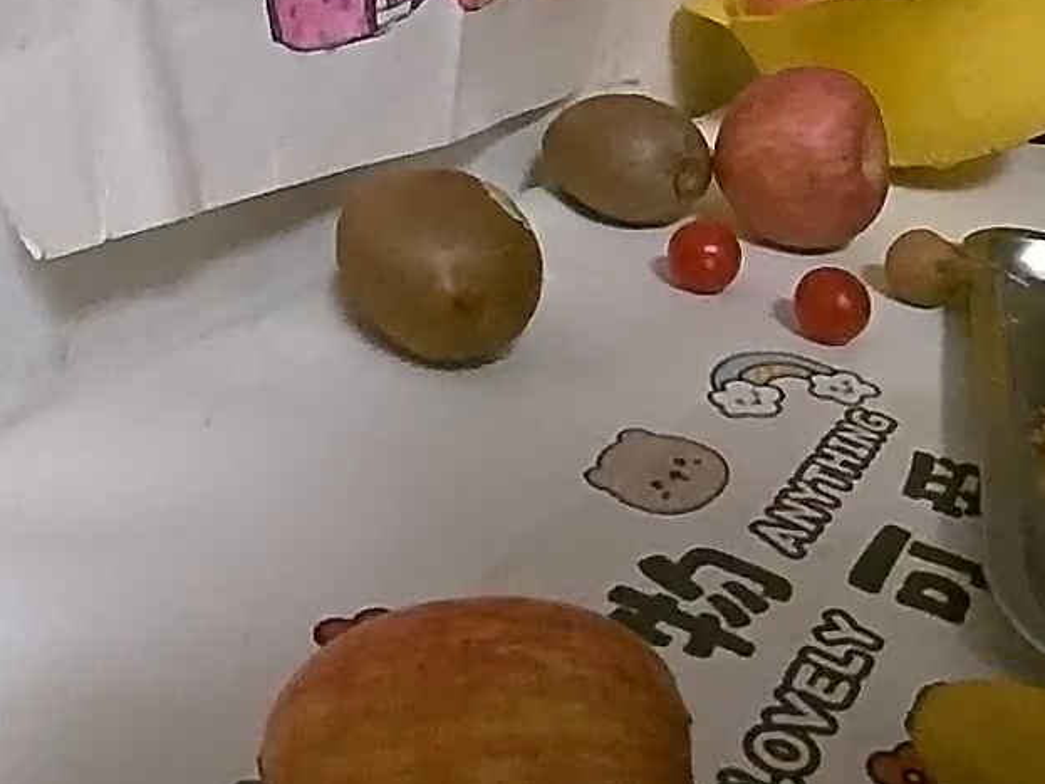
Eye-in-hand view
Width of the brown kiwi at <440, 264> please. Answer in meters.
Something like 0.056 meters.
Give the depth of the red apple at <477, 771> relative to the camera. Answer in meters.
0.127 meters.
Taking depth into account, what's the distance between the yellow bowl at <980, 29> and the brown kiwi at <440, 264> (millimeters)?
Somewhere around 290 millimeters.
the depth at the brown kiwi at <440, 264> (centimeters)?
The depth is 32.1 centimeters.
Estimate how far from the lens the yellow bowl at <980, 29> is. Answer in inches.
The camera is 18.1 inches from the yellow bowl at <980, 29>.
